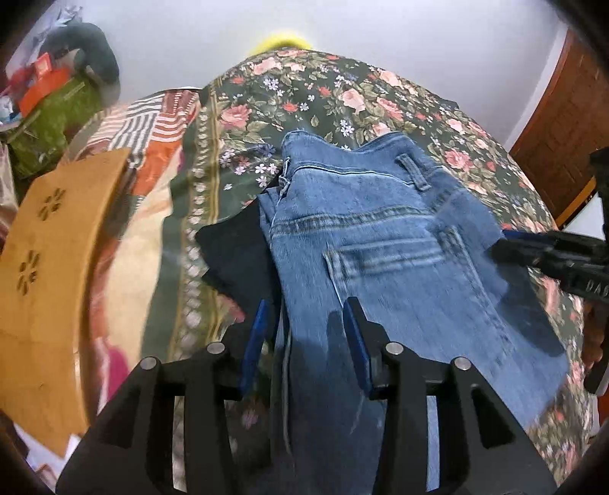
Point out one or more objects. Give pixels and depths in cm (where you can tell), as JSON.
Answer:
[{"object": "dark cloth", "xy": [232, 259], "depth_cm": 18.2}, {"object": "wooden board", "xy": [50, 267]}, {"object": "floral bedspread", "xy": [305, 95], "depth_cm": 30.8}]

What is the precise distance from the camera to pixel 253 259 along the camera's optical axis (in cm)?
18.5

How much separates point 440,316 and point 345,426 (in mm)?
93

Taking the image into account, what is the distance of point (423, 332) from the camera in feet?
0.42

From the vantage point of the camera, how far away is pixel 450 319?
5.15 inches

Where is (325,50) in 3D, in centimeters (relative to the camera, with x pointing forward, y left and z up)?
(86.6, -9.8, 97.8)

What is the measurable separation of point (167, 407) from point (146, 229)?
22.5cm

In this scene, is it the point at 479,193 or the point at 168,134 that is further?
the point at 168,134

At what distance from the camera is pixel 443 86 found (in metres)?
1.04

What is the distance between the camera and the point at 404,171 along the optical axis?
0.21 meters

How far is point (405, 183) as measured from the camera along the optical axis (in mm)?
198

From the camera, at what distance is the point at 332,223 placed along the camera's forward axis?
6.40 inches

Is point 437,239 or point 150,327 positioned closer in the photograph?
point 150,327

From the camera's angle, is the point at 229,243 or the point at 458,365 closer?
the point at 458,365

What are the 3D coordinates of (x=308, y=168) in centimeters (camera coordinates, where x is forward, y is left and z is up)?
(18.7, -0.2, 6.4)

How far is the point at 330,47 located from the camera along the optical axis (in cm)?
85.6

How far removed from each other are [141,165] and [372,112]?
44.8 centimetres

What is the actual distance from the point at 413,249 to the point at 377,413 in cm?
11.4
